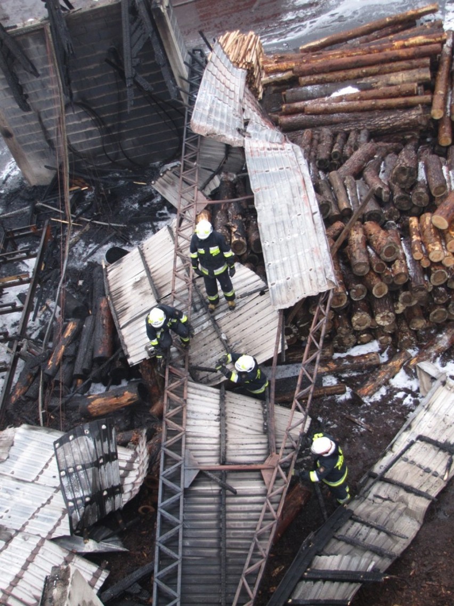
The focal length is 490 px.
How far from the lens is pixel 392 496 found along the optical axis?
8859 millimetres

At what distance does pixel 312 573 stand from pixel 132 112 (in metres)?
15.2

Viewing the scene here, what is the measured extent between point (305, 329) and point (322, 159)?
5369 millimetres

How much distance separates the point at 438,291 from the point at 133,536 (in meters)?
8.09

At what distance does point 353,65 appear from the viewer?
16.1m

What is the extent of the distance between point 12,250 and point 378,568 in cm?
1392

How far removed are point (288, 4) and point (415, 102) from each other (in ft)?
39.8

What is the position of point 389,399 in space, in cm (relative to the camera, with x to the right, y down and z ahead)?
(357, 212, 1080)

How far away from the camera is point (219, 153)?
46.9 ft

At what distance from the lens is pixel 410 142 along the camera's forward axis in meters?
14.2

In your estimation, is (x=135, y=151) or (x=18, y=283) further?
(x=135, y=151)

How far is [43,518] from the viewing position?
8852 millimetres

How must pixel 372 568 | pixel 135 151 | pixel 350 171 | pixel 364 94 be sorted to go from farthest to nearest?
pixel 135 151, pixel 364 94, pixel 350 171, pixel 372 568

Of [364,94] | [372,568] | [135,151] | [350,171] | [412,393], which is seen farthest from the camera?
[135,151]

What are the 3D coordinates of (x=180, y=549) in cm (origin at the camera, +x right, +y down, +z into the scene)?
(-70, 370, 738)

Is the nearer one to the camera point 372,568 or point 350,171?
point 372,568

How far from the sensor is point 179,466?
8320 millimetres

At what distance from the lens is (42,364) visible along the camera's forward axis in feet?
39.5

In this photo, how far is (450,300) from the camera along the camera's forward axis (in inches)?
431

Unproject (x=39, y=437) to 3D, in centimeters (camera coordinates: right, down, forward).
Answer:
(-379, 271, 994)

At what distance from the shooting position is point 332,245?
11.2 m

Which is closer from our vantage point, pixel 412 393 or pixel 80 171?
pixel 412 393

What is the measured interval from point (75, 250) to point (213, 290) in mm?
7198
